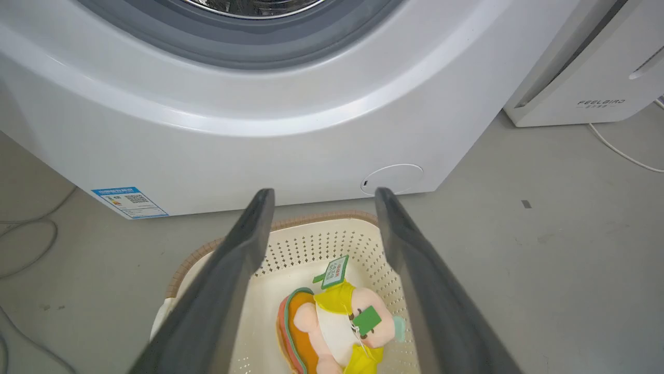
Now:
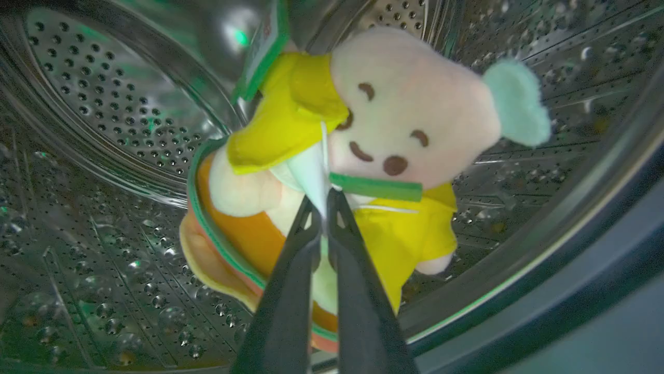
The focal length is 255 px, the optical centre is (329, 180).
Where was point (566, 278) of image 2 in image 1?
out of view
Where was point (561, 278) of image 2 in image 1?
out of view
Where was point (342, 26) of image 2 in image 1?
out of view
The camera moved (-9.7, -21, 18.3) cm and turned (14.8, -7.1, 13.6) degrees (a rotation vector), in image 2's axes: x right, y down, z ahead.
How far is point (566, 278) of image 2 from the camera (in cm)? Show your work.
In image 1: out of view, so can't triangulate
Depth by eye ≈ 12.5 cm
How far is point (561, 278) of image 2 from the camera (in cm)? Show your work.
In image 1: out of view, so can't triangulate
Depth by eye ≈ 12.7 cm
